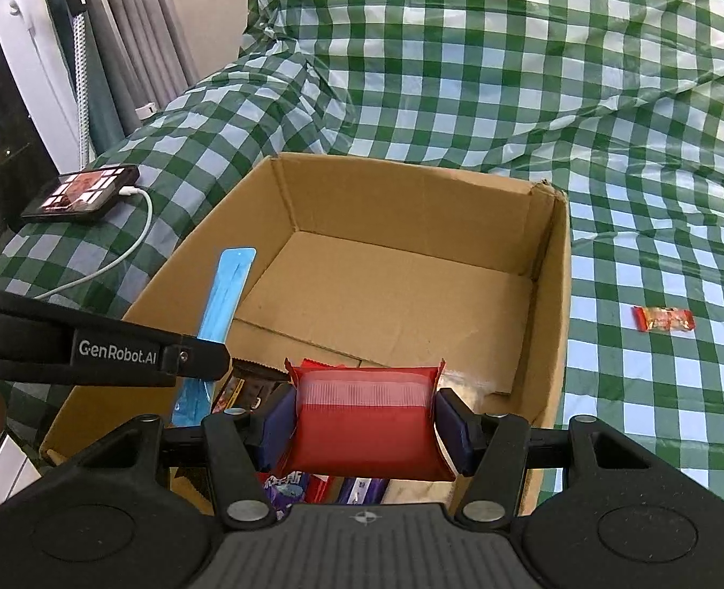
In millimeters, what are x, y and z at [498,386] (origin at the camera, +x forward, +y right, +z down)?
(287, 104, 70)

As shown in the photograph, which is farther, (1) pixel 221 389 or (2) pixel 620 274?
(2) pixel 620 274

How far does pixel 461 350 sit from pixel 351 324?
3.88 inches

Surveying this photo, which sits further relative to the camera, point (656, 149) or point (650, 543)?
point (656, 149)

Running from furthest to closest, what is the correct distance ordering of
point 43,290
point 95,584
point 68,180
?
point 68,180, point 43,290, point 95,584

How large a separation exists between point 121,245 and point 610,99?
0.611 meters

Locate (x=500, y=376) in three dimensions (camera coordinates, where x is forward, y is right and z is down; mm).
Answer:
(295, 108, 63)

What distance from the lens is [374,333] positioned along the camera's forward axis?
34.3cm

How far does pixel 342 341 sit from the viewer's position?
1.121ft

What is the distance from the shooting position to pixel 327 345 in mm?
341

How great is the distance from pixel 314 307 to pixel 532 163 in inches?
14.00

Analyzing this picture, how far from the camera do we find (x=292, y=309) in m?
0.371

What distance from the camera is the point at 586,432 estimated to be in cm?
7.8

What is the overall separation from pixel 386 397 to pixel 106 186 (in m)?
0.345

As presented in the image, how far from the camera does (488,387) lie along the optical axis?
28.1 centimetres

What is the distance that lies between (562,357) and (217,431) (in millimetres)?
177

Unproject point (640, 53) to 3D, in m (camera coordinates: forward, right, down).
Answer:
(0.386, 0.391, -0.344)

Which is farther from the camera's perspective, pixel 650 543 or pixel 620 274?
pixel 620 274

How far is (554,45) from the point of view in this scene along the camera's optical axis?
1.437 feet

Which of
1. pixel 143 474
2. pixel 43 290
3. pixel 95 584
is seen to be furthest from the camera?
pixel 43 290

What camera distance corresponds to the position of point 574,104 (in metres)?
0.462

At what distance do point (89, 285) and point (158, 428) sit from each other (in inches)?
11.23

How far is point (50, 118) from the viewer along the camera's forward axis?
74.2cm
